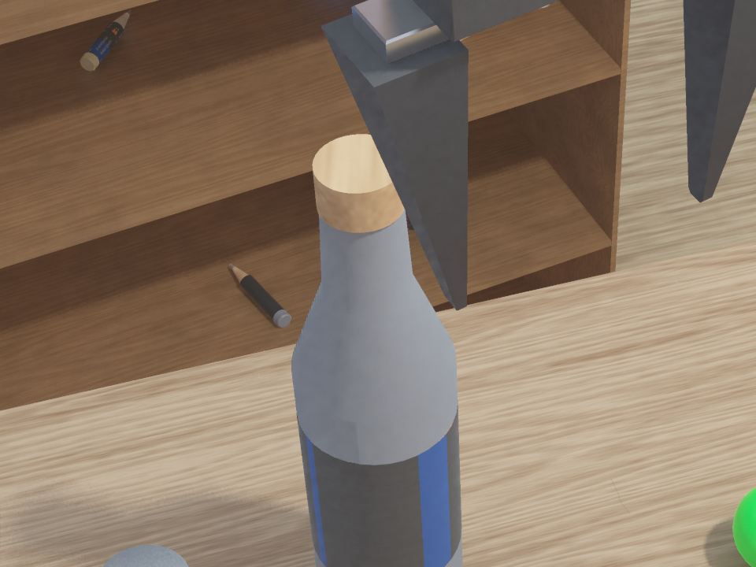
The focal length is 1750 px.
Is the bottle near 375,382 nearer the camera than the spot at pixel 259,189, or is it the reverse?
bottle near 375,382
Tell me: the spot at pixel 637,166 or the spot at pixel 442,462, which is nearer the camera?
spot at pixel 442,462
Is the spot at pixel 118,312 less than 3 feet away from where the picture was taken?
no
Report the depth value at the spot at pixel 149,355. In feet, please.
5.2
